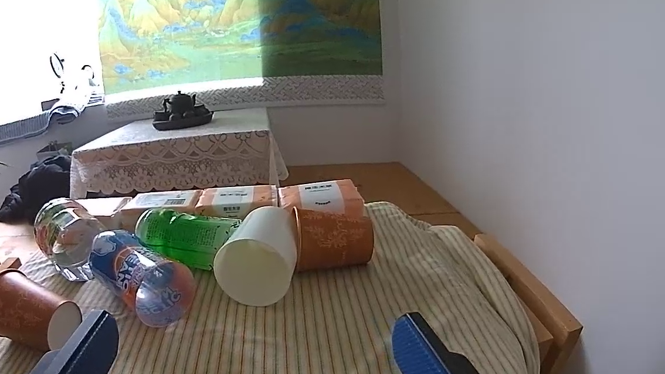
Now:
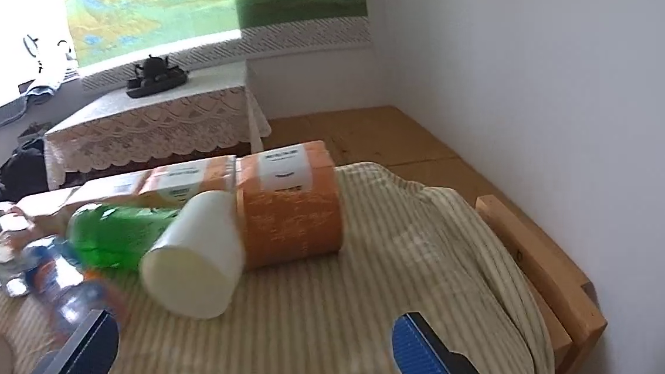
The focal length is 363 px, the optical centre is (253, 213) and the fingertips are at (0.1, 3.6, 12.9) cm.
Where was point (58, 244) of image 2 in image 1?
[130, 236]
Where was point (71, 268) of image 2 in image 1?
[146, 256]
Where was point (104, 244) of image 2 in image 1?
[171, 241]
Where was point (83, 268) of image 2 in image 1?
[156, 258]
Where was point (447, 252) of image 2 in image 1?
[452, 270]
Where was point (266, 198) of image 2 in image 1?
[316, 214]
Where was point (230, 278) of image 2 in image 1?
[290, 270]
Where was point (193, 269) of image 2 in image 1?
[262, 262]
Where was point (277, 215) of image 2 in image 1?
[325, 228]
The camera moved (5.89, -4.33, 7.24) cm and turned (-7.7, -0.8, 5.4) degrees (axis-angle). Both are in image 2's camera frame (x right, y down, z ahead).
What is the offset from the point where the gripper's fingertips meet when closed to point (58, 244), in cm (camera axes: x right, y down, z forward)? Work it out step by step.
Same point in image 1: (130, 236)
Lens distortion: too large to triangulate
Depth ≈ 31.0 cm
Right of the camera ≈ -18.6 cm
Down from the camera ≈ 3.0 cm
Offset = (right, down, depth) − fingertips = (-18.6, 3.0, 31.0) − (0.1, 3.6, 12.9) = (-18.7, -0.6, 18.1) cm
If I closed now, would that point be between the fingertips? no
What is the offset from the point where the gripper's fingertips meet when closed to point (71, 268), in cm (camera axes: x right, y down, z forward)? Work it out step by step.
Same point in image 1: (146, 256)
Lens distortion: too large to triangulate
Depth ≈ 27.0 cm
Right of the camera ≈ -15.0 cm
Down from the camera ≈ 4.5 cm
Offset = (right, down, depth) − fingertips = (-15.0, 4.5, 27.0) − (0.1, 3.6, 12.9) = (-15.1, 0.9, 14.1) cm
If I closed now, would that point be between the fingertips? no
